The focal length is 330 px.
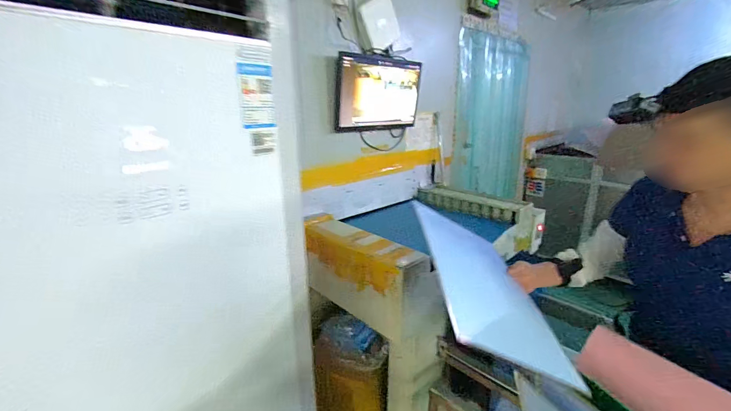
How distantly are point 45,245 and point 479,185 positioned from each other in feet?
7.429

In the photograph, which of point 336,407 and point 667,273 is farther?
point 336,407

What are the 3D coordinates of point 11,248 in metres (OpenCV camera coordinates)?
(-0.457, 0.056, 0.421)

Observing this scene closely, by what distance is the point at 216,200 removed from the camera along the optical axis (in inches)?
23.40

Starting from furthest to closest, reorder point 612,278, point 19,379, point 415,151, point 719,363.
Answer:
point 415,151 → point 612,278 → point 719,363 → point 19,379

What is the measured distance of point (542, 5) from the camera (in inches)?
89.81

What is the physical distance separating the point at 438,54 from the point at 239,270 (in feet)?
5.416

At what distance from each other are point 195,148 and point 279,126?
16.1cm

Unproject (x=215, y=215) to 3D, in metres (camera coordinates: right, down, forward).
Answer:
(-0.275, 0.018, 0.602)

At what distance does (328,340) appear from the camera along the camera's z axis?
1.326 meters

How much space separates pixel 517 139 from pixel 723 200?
6.816 ft

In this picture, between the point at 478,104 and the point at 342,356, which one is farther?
the point at 478,104

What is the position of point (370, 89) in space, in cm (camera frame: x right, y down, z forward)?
(1.9, -49.4, 139.5)

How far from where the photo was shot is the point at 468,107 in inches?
79.44

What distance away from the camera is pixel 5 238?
410mm

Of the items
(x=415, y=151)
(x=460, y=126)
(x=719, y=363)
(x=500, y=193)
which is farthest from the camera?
(x=500, y=193)

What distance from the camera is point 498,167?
98.96 inches

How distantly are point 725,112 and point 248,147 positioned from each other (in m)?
0.843

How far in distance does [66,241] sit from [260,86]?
1.237 ft

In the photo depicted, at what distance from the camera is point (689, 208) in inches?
28.03

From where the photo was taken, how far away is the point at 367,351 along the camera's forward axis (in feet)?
4.160

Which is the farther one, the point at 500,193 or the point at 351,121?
the point at 500,193

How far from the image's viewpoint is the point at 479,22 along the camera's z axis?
1.795m
